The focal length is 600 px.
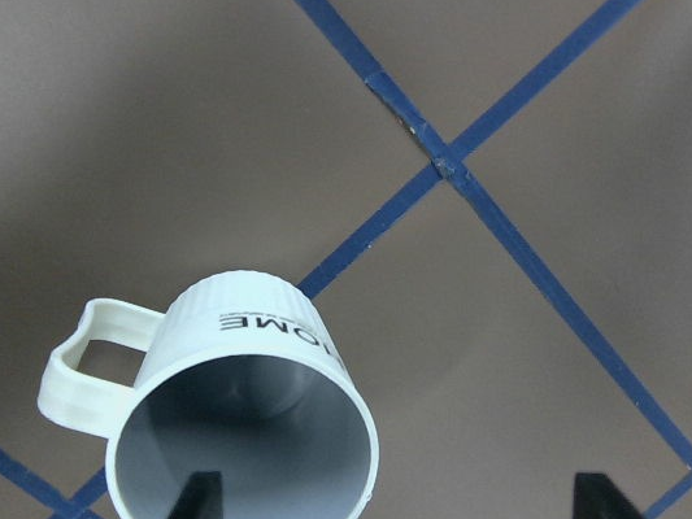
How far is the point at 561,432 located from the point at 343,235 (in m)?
0.174

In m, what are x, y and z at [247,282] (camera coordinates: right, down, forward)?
(-0.041, 0.010, 0.251)

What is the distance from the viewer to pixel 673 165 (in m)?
0.310

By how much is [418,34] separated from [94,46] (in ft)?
0.470

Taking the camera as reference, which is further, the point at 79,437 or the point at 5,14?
the point at 79,437

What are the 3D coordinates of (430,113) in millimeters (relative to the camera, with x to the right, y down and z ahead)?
(40, -70, 288)

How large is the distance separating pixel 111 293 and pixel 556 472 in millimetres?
267

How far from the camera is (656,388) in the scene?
0.343 m

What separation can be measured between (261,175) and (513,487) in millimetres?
233

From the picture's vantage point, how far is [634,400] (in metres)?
0.342

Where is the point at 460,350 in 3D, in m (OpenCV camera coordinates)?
(0.061, 0.049, 0.321)

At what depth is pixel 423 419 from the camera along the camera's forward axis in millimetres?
331

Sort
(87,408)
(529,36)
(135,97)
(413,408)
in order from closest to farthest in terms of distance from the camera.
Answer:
(87,408) < (135,97) < (529,36) < (413,408)

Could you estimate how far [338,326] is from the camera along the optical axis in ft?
1.011

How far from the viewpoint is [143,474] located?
21.2 centimetres

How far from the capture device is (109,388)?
23.6 centimetres

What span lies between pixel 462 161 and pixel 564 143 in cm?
5.4

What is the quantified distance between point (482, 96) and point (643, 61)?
0.082 meters

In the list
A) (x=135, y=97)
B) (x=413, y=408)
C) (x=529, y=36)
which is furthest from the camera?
(x=413, y=408)

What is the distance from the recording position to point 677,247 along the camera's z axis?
0.324 m

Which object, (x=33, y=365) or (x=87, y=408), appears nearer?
(x=87, y=408)

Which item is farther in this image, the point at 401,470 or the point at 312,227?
the point at 401,470

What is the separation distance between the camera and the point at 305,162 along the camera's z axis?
281mm
